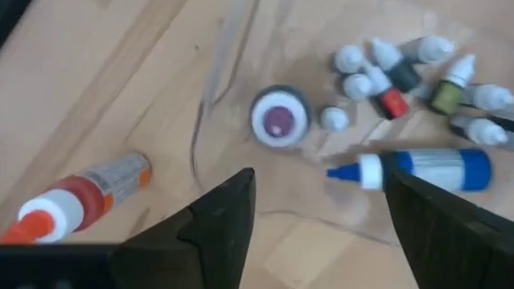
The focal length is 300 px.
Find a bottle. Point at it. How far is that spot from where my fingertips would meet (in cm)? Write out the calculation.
Where the fingertips would meet: pixel (316, 186), depth ≈ 10.9 cm
Bottle: pixel (87, 194), depth ≈ 18.3 cm
Ahead = object depth - fingertip depth = 18.3 - 10.9 = 7.4 cm
Right of the fingertips ≈ -13.4 cm
Down from the fingertips ≈ 1.8 cm
Straight-line distance = √(ahead² + right² + down²) = √(7.4² + (-13.4)² + 1.8²) = 15.4 cm
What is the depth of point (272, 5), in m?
0.233
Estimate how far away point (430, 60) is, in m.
0.205
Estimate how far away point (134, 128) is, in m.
0.249
